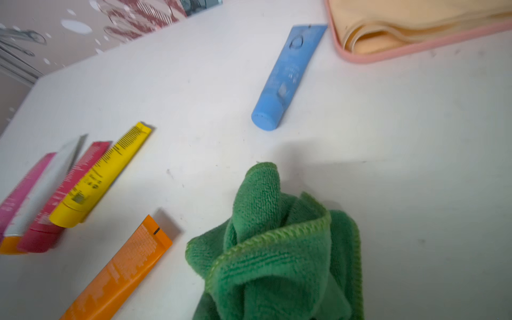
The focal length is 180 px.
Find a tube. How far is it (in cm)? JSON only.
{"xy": [121, 271], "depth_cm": 15.8}
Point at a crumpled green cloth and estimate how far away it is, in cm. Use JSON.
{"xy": [276, 250], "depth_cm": 6.4}
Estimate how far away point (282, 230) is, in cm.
6.8
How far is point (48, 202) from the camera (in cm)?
25.1
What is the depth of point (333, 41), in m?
0.18
